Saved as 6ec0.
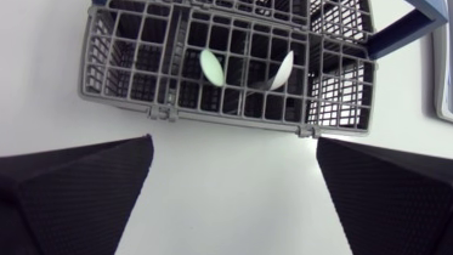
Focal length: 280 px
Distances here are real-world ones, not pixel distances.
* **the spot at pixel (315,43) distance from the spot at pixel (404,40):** 0.070 metres
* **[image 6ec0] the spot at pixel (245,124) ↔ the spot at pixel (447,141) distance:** 0.431 metres
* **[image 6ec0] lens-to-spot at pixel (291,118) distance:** 0.199 metres
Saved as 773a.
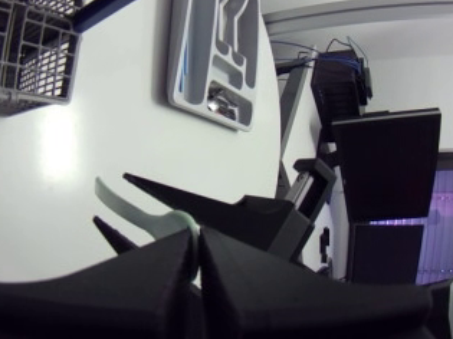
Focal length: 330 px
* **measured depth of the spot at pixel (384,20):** 0.790 metres
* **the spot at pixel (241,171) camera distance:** 0.763 metres
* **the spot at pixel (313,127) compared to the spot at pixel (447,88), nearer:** The spot at pixel (313,127)
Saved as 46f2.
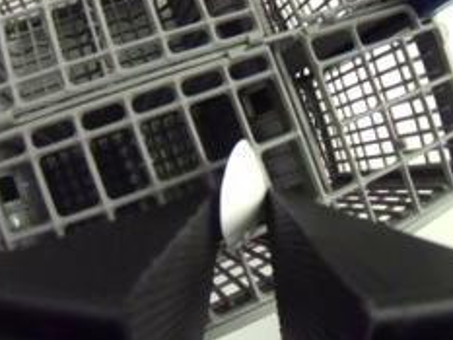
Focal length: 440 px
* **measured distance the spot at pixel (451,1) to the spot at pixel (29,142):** 0.138 metres
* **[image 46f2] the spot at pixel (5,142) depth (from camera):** 0.108 metres
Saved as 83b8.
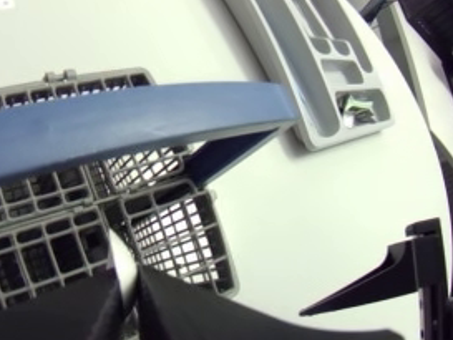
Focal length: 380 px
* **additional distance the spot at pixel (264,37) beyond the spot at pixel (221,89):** 0.341 metres
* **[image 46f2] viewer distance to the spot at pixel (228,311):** 0.121 metres
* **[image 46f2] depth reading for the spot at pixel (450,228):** 0.279 metres
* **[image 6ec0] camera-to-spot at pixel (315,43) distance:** 0.196 metres
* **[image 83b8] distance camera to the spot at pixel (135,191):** 0.190 metres
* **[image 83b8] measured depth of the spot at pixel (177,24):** 0.439 metres
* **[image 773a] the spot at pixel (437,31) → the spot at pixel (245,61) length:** 1.465 metres
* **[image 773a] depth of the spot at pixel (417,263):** 1.513 metres
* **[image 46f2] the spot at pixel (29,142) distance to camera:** 0.108 metres
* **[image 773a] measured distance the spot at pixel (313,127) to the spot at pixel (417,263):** 0.988 metres
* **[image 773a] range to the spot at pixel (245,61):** 0.679 metres
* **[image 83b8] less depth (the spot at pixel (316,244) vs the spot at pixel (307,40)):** The spot at pixel (316,244)
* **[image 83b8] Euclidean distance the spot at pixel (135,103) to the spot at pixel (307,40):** 0.473 metres
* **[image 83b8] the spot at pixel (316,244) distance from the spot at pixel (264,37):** 0.261 metres
